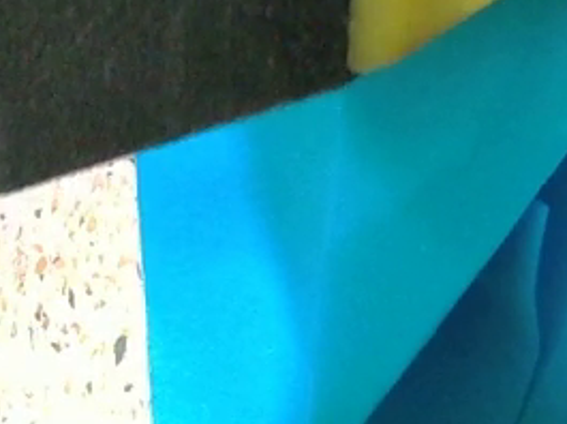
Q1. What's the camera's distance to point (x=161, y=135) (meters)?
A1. 0.069

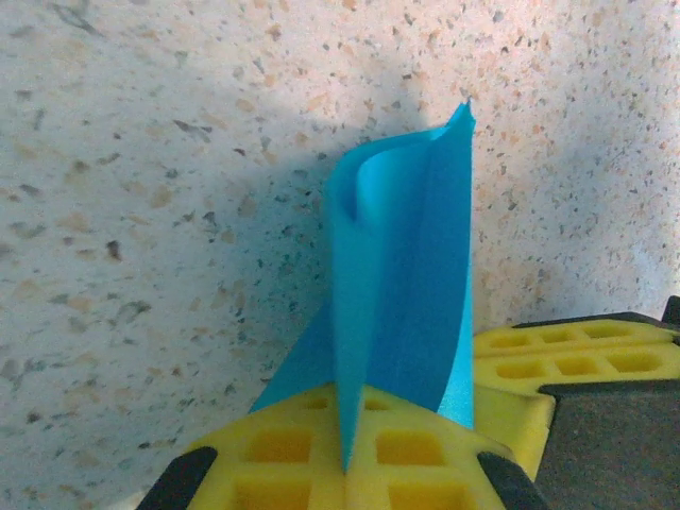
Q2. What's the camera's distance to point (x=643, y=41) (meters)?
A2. 0.137

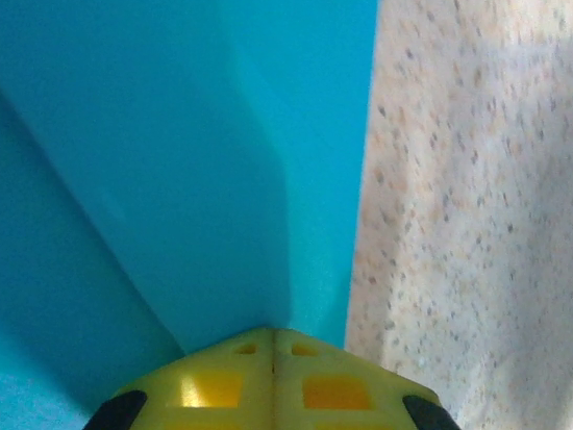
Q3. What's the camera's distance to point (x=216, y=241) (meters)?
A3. 0.079

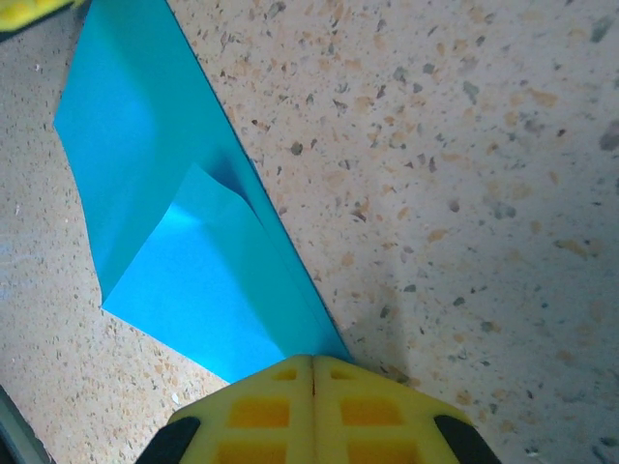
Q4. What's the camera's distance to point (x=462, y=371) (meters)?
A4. 0.066

